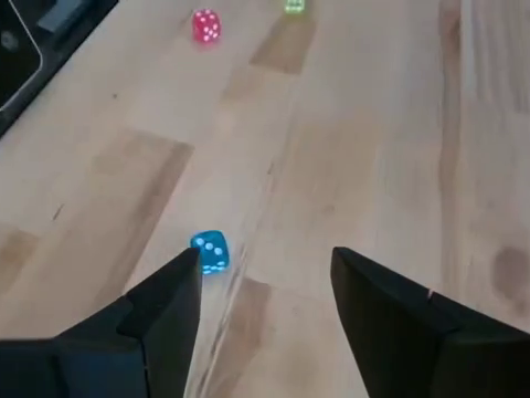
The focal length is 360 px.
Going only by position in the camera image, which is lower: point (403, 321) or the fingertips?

point (403, 321)

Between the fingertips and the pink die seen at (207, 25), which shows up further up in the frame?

the pink die seen at (207, 25)

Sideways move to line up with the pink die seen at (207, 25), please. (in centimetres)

3.0 to the left

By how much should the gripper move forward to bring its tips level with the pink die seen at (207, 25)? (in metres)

0.142

